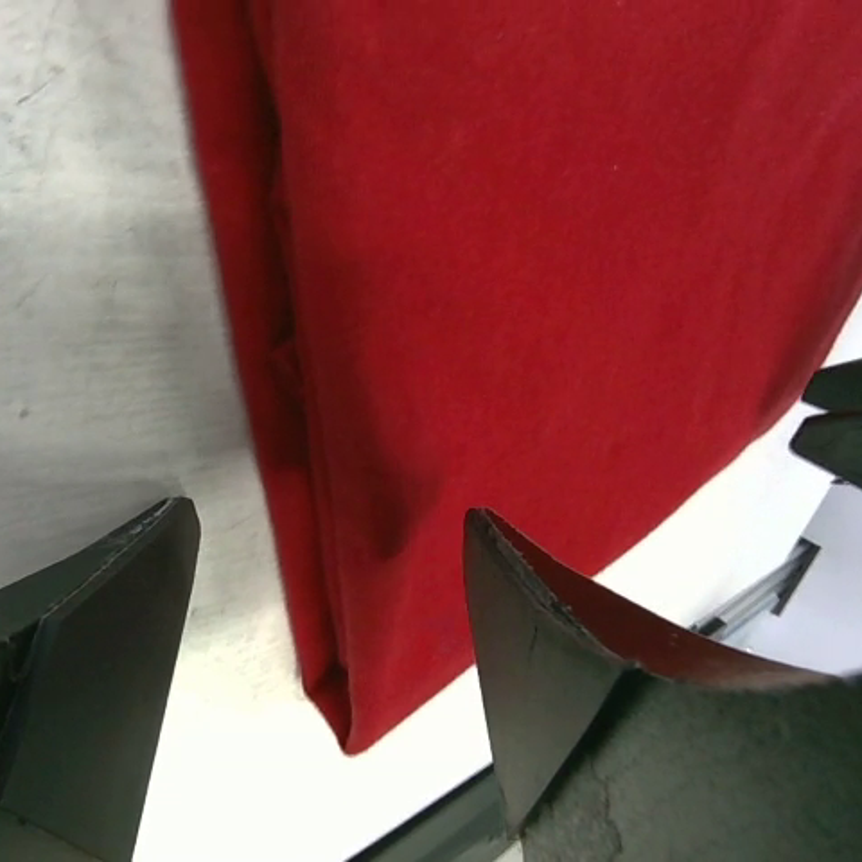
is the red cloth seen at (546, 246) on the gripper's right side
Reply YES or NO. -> YES
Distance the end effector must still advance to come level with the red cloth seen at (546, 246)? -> I'd say 64mm.
